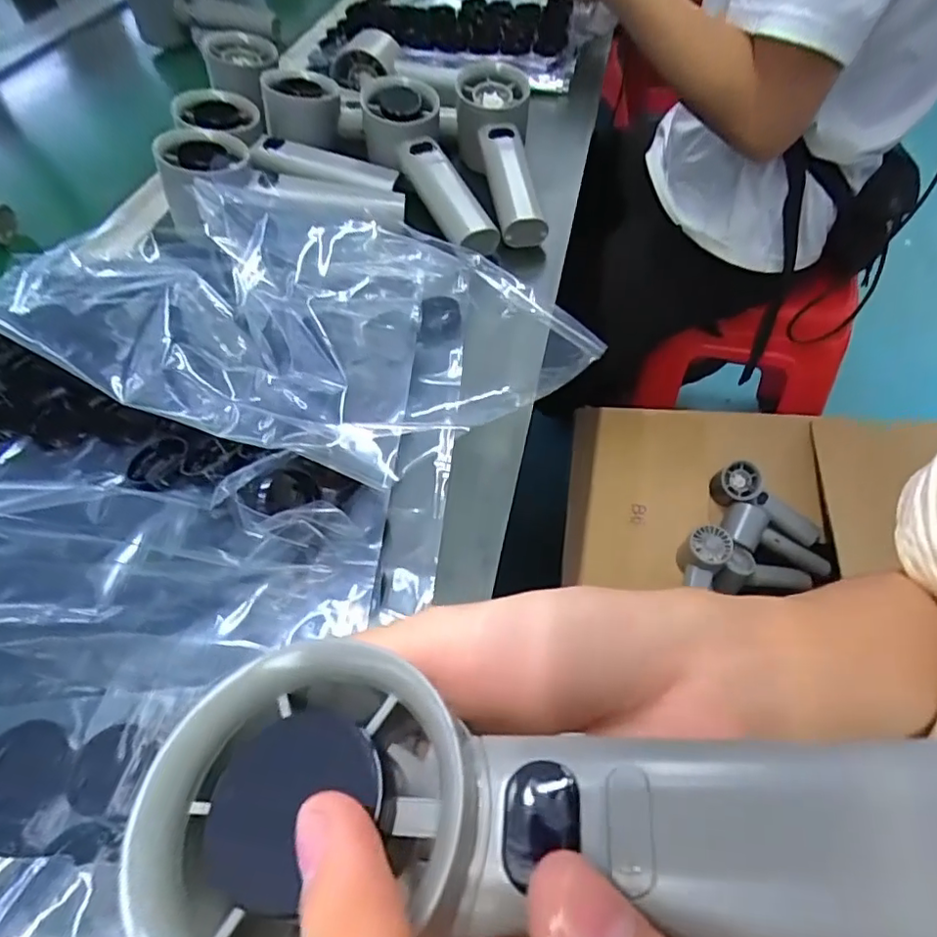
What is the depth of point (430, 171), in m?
0.41
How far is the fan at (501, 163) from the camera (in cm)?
45.5
